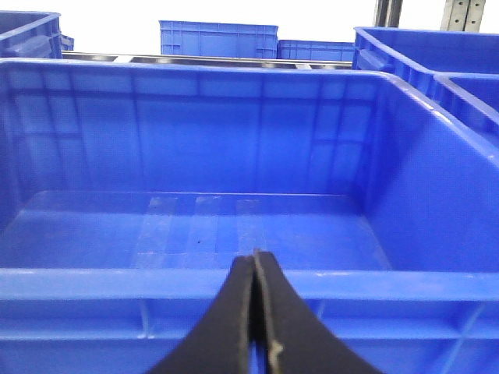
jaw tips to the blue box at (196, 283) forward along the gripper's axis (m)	0.023
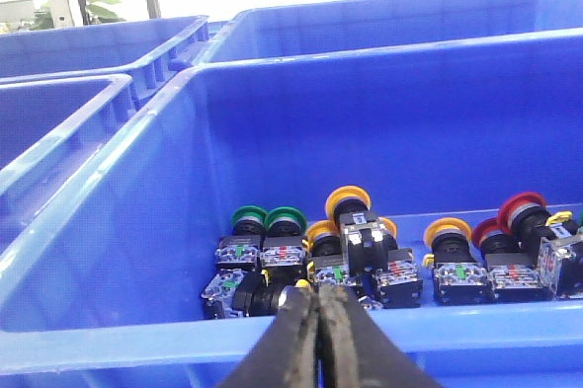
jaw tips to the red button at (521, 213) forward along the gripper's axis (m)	0.244
